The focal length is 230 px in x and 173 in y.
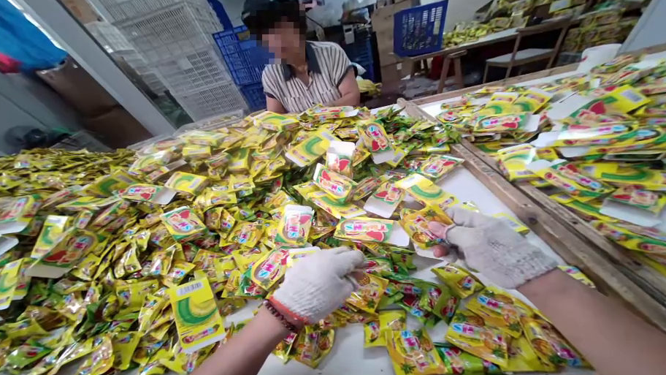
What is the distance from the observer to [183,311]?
304mm

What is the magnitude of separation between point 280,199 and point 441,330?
0.394m

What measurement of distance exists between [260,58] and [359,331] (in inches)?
83.44

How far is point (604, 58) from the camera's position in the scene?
0.930m

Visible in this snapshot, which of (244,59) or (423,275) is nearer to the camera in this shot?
(423,275)

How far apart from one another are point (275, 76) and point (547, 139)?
1.064 meters

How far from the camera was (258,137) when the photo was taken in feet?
1.759

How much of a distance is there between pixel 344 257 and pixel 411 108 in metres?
0.893

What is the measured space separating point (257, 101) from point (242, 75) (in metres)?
0.254

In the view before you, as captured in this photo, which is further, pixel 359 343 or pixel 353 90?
pixel 353 90

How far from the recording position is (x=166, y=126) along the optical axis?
226.2 centimetres

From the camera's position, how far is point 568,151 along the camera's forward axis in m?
0.477

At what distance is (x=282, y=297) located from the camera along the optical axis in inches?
8.84

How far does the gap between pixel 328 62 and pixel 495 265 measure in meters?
1.162

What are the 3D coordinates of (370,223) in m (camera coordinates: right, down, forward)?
(0.064, 0.085, 0.387)

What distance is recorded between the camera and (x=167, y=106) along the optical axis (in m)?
2.721

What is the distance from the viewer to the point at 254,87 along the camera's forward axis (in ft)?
6.493

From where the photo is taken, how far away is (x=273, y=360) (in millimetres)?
268

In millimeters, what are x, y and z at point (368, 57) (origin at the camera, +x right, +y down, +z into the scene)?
(531, -2555, 3933)

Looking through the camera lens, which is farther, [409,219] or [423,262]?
[423,262]

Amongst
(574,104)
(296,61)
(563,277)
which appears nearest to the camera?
(563,277)

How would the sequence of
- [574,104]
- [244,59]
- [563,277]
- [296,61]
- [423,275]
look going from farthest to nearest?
[244,59], [296,61], [574,104], [423,275], [563,277]

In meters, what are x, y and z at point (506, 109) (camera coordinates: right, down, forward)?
(0.449, -0.257, 0.655)
